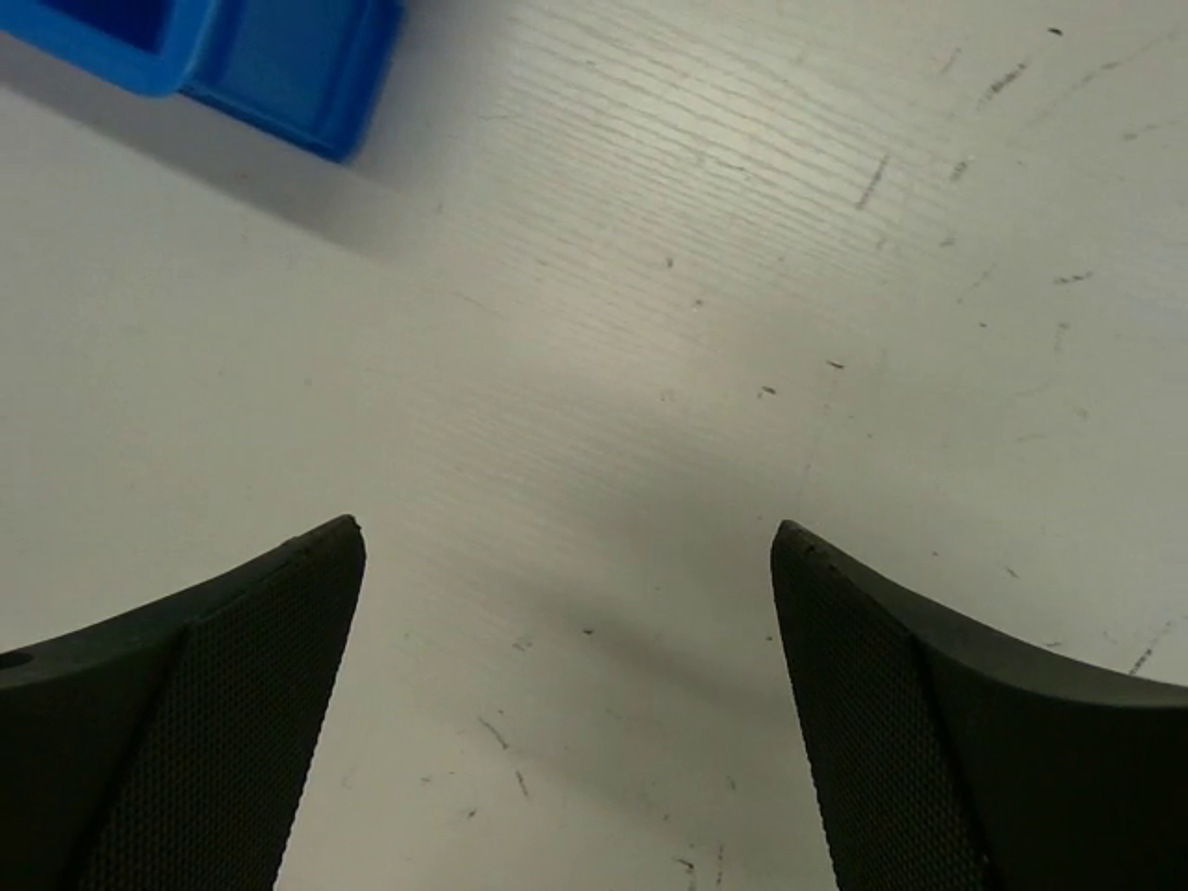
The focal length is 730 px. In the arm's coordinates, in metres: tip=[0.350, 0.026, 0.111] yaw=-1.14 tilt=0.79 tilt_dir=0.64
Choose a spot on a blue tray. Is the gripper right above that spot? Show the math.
Blue tray: pixel (290, 65)
Spot straight below the gripper: (637, 472)
Gap right in the picture ≈ -0.092 m
Gap up in the picture ≈ 0.118 m
Picture right, in the arm's axes = (cos(yaw), sin(yaw)) = (cos(-1.14), sin(-1.14)) = (0.418, -0.909)
Picture up, in the arm's axes = (-sin(yaw), cos(yaw)) = (0.909, 0.418)
Move = gap right * picture right + gap up * picture up = -0.092 * (0.418, -0.909) + 0.118 * (0.909, 0.418) = (0.069, 0.133) m
New position = tip + move = (0.350, 0.026) + (0.069, 0.133) = (0.419, 0.159) m
Length of the move = sqrt(0.069^2 + 0.133^2) = 0.150 m
Lined up (within 0.02 m)? 0.150 >= 0.02, so no
